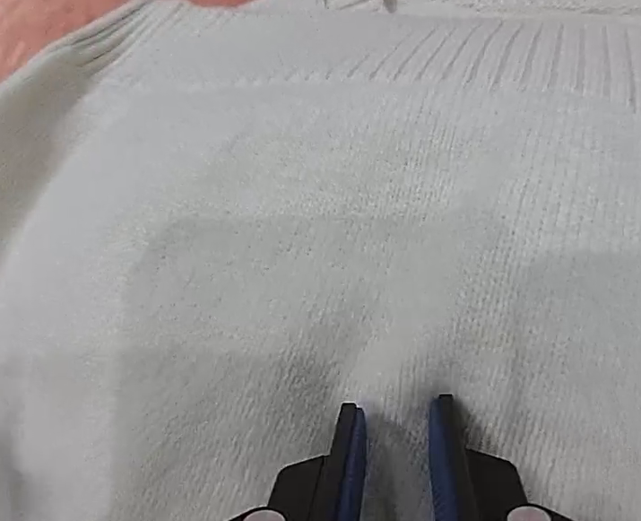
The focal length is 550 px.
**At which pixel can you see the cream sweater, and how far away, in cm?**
(488,230), 13.7 centimeters

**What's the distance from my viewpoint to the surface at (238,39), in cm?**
22.5

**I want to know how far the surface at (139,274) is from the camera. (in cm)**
16.8

